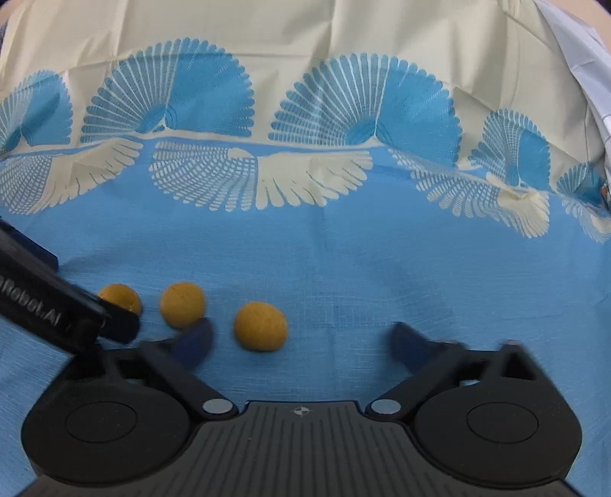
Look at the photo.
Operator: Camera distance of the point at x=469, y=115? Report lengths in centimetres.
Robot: The depth is 32.4 cm.
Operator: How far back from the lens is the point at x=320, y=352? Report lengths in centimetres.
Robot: About 13.5 cm from the camera.
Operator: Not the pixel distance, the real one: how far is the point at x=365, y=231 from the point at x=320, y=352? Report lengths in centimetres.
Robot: Close to 11.1 cm.
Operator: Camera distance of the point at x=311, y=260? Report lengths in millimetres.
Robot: The camera is 187 mm from the point at x=311, y=260.
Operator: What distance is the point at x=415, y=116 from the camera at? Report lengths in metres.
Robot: The camera is 0.330 m from the point at x=415, y=116.
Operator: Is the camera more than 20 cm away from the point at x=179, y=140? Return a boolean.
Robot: True
